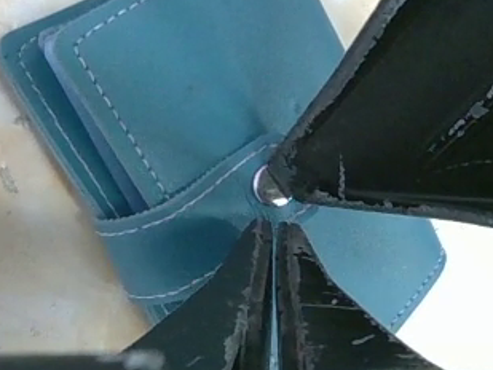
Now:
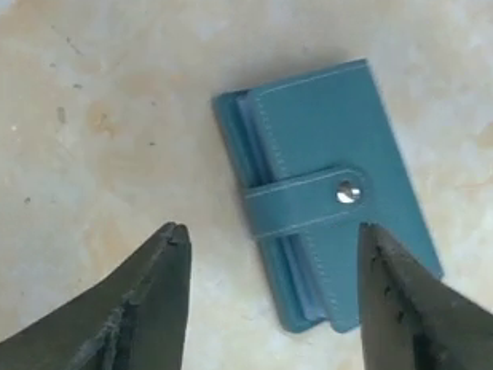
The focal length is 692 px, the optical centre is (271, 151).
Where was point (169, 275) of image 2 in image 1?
on the gripper
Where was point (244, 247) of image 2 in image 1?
hidden
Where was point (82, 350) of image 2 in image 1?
on the gripper
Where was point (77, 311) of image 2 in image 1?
on the gripper
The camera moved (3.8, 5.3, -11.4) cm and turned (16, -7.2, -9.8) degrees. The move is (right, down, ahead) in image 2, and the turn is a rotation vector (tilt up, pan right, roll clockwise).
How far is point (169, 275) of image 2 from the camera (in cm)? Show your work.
Same point in image 1: it moves with the camera, so can't triangulate
Estimated depth ≈ 11.6 cm
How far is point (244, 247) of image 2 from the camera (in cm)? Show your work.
Same point in image 1: hidden, so can't triangulate
Estimated depth ≈ 28.4 cm
